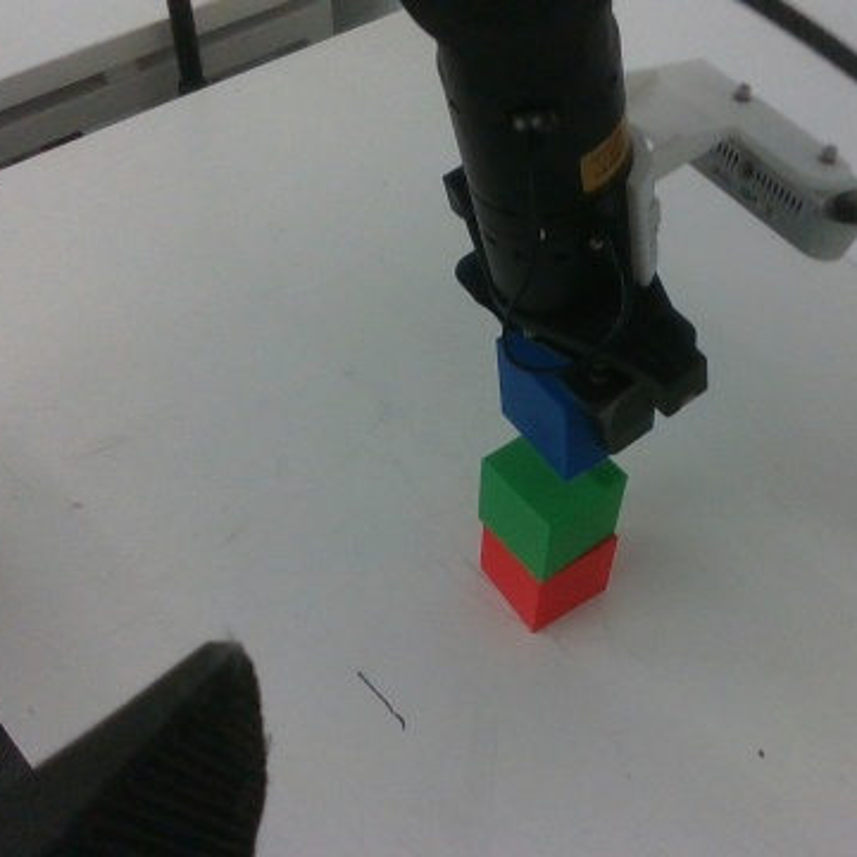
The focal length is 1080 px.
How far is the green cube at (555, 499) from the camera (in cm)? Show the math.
Real span ≈ 6.5 cm
Endpoints: (506, 446), (596, 544)
Span in the image = √((596 − 506)² + (544 − 446)²) = 133 px
Distance from the camera = focal length × real span ÷ span in the image = 1080 × 6.5 ÷ 133 = 52.8 cm
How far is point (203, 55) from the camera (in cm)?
88.2
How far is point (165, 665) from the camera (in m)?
0.53
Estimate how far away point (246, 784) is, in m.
0.11
